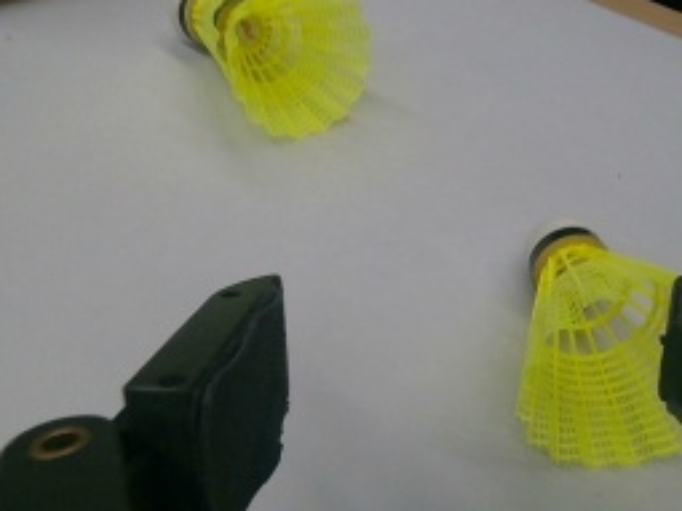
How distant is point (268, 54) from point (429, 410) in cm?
18.3

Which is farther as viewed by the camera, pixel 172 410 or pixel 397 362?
pixel 397 362

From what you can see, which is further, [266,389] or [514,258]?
[514,258]

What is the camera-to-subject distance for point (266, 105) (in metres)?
0.263

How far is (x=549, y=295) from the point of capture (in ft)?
0.523

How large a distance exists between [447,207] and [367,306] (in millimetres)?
61

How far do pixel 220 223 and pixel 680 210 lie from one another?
18.8 cm

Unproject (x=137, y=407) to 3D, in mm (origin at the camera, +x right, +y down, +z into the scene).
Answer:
(-23, 17, 70)

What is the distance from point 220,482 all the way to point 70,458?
0.055ft

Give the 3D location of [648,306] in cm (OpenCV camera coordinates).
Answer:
(9.4, 1.5, 16.5)

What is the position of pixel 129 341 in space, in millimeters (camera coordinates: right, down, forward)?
(-62, 26, 185)

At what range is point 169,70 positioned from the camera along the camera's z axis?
0.965ft

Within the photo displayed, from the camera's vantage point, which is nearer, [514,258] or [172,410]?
[172,410]

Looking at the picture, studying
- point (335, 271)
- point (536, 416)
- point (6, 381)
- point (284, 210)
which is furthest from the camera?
point (284, 210)

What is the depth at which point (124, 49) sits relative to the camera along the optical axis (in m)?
0.307

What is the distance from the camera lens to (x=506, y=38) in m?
0.333

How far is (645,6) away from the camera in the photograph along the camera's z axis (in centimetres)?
41.9

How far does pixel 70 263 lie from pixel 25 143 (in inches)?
2.95

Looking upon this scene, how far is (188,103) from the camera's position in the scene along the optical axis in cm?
27.5

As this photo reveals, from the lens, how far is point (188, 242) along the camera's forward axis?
0.214m

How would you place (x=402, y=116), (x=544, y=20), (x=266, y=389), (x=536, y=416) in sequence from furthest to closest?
1. (x=544, y=20)
2. (x=402, y=116)
3. (x=536, y=416)
4. (x=266, y=389)

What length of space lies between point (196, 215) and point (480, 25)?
219mm

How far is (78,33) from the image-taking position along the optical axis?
1.039 feet
